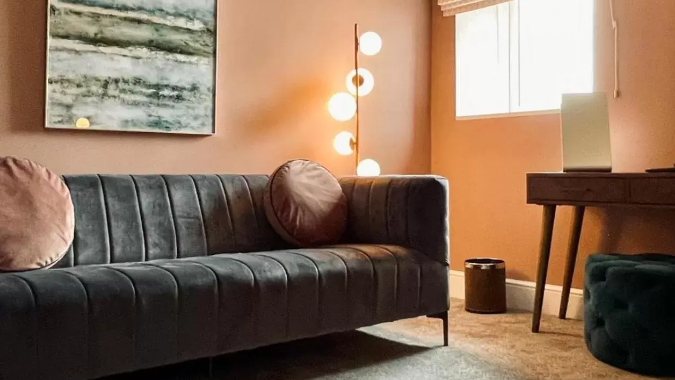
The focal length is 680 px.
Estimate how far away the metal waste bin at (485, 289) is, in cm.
359.2
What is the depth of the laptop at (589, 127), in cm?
311.7
